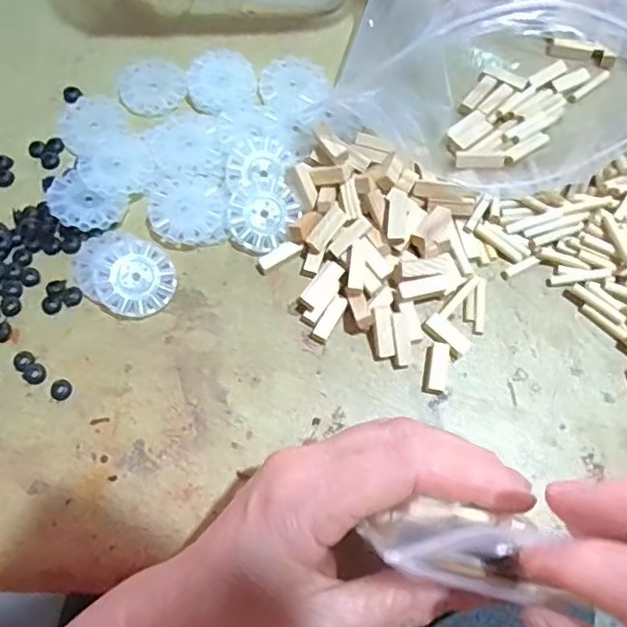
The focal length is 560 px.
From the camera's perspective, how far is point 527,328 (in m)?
0.296

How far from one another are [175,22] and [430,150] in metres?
0.187

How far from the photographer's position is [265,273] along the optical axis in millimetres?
300

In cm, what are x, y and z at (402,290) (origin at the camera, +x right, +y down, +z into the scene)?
(4.5, -1.2, 28.5)

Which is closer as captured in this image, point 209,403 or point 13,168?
point 209,403

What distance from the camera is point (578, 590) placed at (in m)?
0.135

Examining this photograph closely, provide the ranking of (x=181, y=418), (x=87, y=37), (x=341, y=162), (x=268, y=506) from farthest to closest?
(x=87, y=37) > (x=341, y=162) > (x=181, y=418) > (x=268, y=506)

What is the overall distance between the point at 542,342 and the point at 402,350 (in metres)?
0.076

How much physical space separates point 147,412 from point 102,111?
0.600 ft

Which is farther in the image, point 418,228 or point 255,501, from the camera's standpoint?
point 418,228

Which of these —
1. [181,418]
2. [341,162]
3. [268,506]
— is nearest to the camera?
[268,506]

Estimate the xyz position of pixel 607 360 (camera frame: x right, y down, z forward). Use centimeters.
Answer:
(15.2, 2.4, 29.1)

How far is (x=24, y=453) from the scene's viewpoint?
0.267 metres

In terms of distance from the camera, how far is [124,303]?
0.935 feet

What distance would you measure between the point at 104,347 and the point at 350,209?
14.6 cm

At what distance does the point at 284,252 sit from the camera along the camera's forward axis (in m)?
0.301

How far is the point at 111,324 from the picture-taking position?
0.291 m

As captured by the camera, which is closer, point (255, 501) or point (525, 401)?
point (255, 501)

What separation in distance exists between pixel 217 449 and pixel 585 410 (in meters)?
0.184

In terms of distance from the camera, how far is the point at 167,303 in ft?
0.961

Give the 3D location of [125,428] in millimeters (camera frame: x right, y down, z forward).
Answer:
(-91, 55, 271)

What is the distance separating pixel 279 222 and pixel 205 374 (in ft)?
0.297

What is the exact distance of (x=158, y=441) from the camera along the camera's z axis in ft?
0.887
